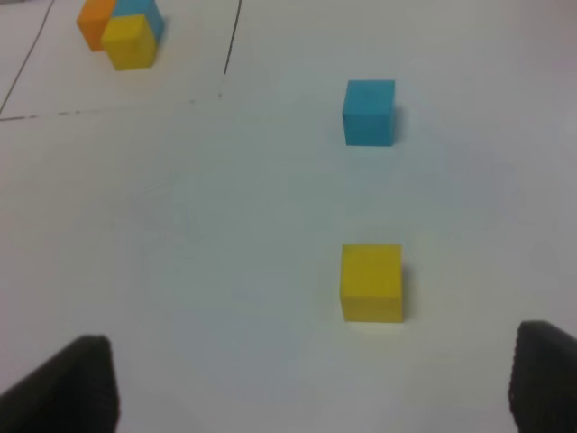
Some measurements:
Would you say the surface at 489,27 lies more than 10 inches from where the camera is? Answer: Yes
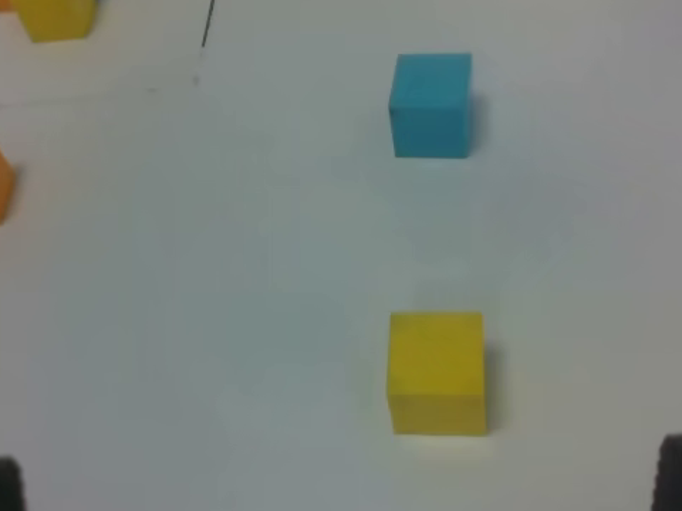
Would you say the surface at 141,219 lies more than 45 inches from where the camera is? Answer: No
